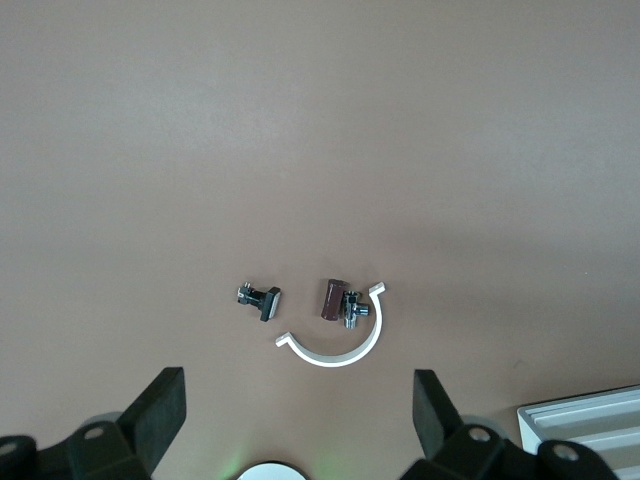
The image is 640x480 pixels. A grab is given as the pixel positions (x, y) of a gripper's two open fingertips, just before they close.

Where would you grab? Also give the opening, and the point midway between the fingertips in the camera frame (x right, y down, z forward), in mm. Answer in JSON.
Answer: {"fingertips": [[257, 327], [263, 276]], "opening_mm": 87, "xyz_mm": [-101, 94, 628]}

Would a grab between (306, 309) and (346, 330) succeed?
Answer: No

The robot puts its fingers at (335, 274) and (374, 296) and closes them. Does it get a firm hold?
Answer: No

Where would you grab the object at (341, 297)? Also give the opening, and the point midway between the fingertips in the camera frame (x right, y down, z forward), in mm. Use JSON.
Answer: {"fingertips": [[334, 324], [355, 283]], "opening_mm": 77, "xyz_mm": [35, 97, 627]}

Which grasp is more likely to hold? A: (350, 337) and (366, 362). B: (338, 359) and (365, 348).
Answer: A

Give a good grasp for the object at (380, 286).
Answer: [[345, 341], [358, 365]]

